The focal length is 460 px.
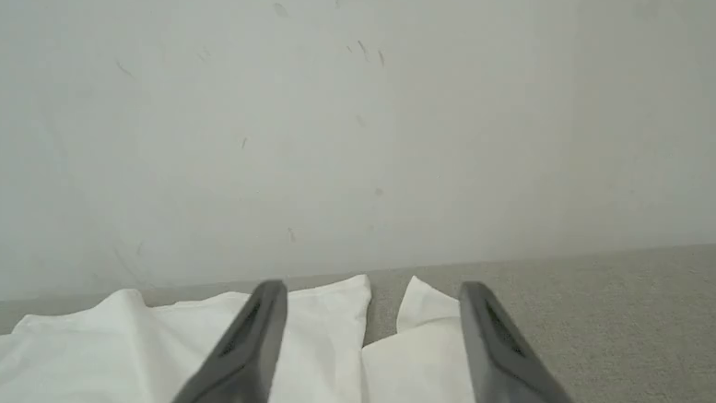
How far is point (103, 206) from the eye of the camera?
24.19 inches

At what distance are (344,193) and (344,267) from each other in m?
0.107

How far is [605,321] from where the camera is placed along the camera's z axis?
1.046 ft

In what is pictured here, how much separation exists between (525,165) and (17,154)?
63.5cm

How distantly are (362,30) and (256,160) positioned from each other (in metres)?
0.194

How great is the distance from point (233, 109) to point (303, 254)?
0.201 meters

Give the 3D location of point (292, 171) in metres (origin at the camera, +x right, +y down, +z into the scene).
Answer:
(-0.079, -0.035, 0.554)

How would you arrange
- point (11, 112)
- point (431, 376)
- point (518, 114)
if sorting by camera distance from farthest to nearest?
point (11, 112)
point (518, 114)
point (431, 376)

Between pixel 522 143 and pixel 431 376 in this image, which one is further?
pixel 522 143

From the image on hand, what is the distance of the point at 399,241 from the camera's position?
0.571 metres

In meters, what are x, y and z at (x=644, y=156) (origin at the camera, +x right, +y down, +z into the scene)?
(0.311, -0.049, 0.485)

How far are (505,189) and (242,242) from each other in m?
0.340

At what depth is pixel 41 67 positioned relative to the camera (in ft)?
1.786

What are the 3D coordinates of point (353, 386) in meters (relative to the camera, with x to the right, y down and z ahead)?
(-0.003, 0.119, 0.283)

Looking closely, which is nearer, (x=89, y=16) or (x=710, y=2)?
(x=710, y=2)

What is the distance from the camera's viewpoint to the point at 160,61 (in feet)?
1.709

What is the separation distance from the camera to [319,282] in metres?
0.449

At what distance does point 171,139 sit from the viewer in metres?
0.559

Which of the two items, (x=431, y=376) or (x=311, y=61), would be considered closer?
(x=431, y=376)

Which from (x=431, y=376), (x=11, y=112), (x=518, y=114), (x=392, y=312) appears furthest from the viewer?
(x=11, y=112)

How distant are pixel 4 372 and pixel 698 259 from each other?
0.610 metres

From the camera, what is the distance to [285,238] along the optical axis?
594 millimetres

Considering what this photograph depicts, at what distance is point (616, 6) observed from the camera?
43.4 cm
